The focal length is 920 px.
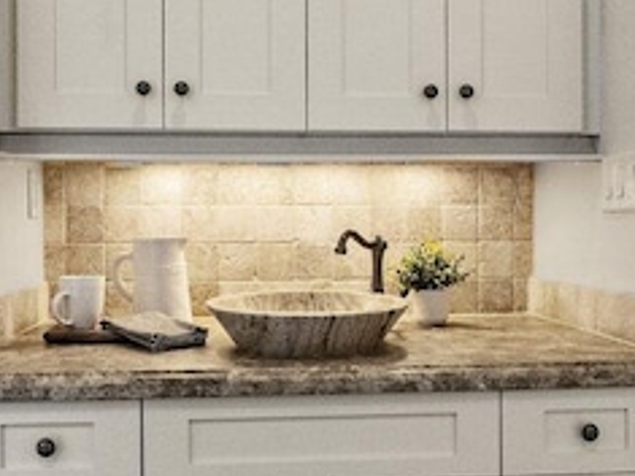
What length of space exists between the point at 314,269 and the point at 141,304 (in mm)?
477

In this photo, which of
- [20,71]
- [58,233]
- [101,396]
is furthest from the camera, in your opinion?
[58,233]

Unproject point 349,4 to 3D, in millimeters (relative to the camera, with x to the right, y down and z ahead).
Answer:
(68, -504, 1954)

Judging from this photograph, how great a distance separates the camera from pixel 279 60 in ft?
6.36

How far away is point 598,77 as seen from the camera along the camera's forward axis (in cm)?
202

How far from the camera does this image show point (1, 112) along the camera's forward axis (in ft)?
6.20

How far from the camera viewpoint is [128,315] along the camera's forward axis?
7.00 ft

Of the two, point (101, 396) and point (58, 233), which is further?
point (58, 233)

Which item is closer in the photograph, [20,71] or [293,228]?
[20,71]

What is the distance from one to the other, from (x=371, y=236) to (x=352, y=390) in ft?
2.58

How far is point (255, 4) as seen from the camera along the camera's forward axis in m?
1.93

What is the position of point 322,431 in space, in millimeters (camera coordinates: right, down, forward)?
(8, 342, 1648)

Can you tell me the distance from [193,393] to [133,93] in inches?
26.1

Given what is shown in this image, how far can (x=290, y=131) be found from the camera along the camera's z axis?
6.44 ft

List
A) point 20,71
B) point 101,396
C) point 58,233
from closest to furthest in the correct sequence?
point 101,396 < point 20,71 < point 58,233

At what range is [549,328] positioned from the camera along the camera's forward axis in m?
2.17

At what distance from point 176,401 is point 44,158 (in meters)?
0.62

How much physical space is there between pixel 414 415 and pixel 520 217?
36.3 inches

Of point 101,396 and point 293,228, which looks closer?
point 101,396

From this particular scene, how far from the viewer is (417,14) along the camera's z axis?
197 centimetres

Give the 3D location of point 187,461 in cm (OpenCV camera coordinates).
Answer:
(-23, 39, 162)

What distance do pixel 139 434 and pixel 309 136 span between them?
0.74 meters

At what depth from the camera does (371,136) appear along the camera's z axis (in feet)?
6.60
